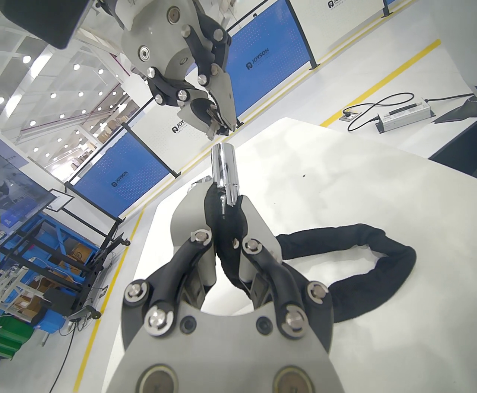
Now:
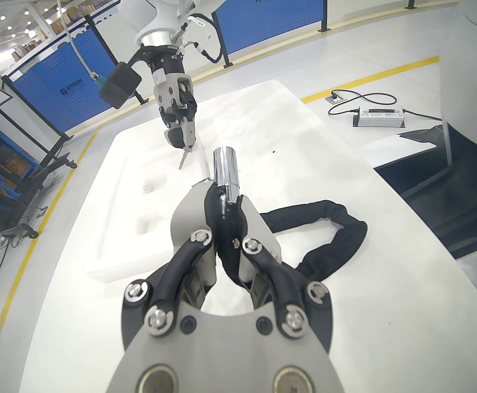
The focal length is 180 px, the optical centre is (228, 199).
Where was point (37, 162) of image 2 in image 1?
[98, 246]
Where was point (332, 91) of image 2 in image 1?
[344, 111]
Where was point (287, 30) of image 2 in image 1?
[281, 80]
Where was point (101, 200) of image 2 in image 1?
[150, 265]
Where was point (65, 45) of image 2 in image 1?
[111, 149]
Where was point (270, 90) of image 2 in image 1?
[282, 126]
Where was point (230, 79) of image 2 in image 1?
[244, 134]
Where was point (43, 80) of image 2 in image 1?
[97, 179]
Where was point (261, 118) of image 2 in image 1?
[281, 151]
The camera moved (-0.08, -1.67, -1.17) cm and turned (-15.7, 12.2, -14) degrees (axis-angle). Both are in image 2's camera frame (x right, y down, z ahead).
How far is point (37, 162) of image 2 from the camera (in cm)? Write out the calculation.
In image 1: (98, 246)
Lens distortion: too large to triangulate
Depth by eye ≈ 235.8 cm
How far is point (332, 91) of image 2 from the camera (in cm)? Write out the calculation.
In image 1: (344, 111)
Lens distortion: too large to triangulate
Depth by eye ≈ 138.4 cm
